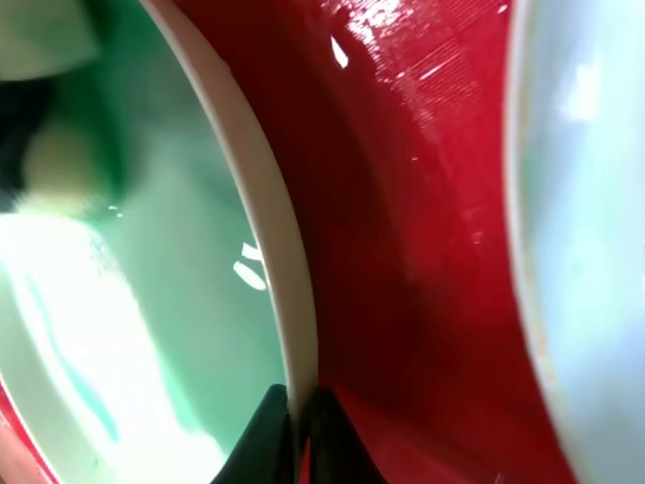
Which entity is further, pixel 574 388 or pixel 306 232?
pixel 306 232

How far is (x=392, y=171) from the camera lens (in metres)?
0.082

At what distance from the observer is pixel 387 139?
0.082m

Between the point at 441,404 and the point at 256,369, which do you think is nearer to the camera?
the point at 441,404

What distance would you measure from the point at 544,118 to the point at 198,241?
83mm

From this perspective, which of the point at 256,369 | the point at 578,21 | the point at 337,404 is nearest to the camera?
the point at 578,21

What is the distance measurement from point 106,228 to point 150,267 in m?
0.023

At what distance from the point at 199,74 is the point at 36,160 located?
0.206 ft

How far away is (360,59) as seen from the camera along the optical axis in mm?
81

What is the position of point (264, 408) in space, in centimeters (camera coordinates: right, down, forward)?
(-1.0, 2.9, 7.9)

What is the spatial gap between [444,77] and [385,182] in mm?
20

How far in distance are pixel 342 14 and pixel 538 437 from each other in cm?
8.2

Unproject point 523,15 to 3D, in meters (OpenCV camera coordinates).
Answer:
(0.028, -0.032, 0.065)

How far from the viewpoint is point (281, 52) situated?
9.0cm

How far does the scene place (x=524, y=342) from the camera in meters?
0.076

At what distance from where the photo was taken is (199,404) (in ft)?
0.443

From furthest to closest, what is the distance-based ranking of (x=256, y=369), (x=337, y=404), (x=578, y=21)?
(x=256, y=369) → (x=337, y=404) → (x=578, y=21)

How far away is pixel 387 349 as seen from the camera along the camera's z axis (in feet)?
0.304

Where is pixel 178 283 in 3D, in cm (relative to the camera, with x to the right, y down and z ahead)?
(-4.1, 1.2, 12.6)

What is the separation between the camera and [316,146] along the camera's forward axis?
0.091 meters

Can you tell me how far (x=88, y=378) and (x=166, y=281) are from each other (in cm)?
7.8

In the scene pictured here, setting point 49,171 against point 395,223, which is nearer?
point 395,223

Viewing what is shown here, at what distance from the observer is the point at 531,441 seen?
0.080m
